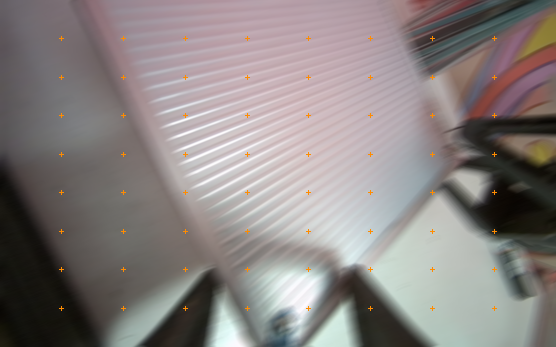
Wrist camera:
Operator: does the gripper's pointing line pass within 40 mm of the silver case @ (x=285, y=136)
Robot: No
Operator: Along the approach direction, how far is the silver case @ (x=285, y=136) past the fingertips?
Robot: 27 mm
